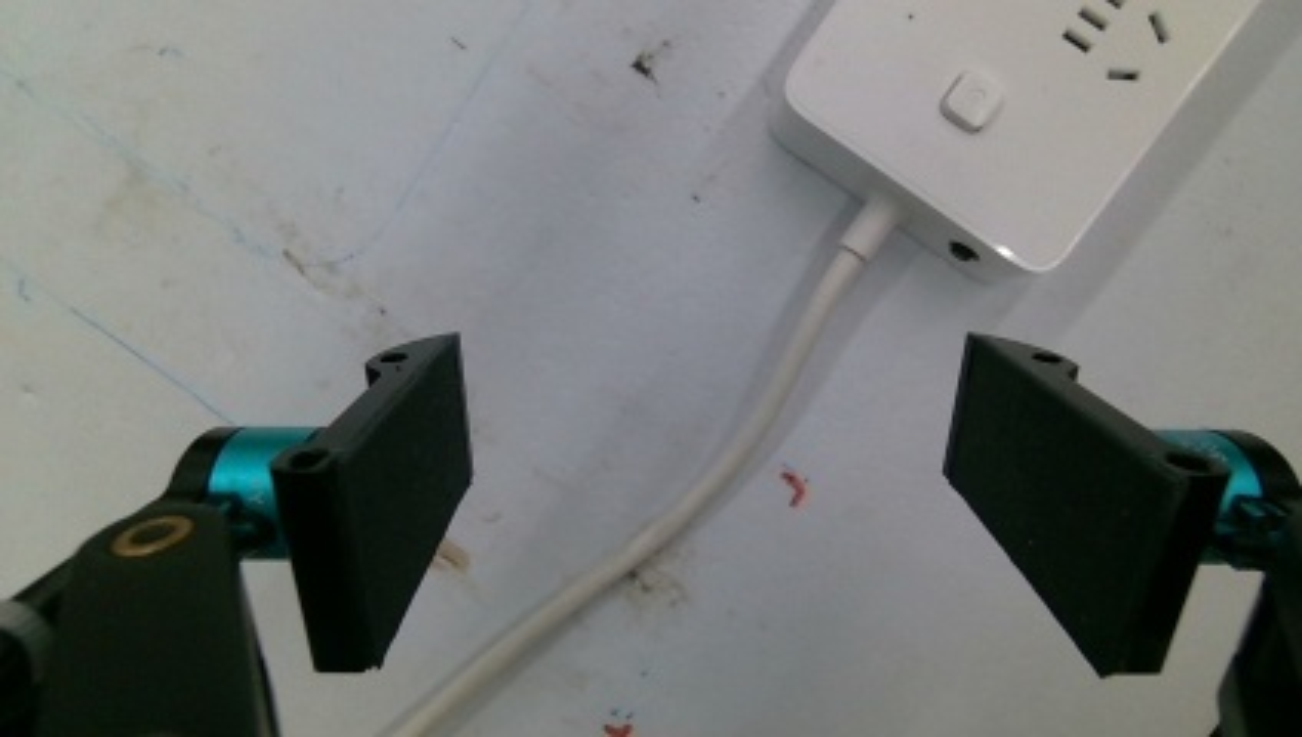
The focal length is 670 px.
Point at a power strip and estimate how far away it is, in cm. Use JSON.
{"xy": [993, 109], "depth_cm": 16.5}
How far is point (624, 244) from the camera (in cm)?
20.4
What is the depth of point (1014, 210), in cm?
16.7
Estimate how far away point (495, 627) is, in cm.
21.3
